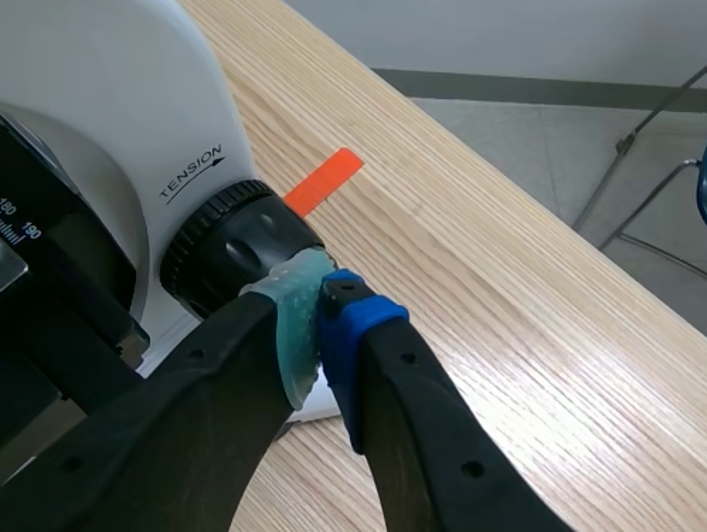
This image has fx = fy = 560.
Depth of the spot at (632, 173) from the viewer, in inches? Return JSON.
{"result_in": 51.7}
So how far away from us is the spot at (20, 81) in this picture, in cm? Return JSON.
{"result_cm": 11.8}
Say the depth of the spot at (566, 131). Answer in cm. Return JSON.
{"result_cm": 134.6}
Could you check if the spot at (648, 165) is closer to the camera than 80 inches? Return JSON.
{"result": true}
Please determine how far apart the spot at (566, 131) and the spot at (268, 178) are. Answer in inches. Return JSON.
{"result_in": 45.6}
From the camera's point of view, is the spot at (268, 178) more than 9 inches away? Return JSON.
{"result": true}
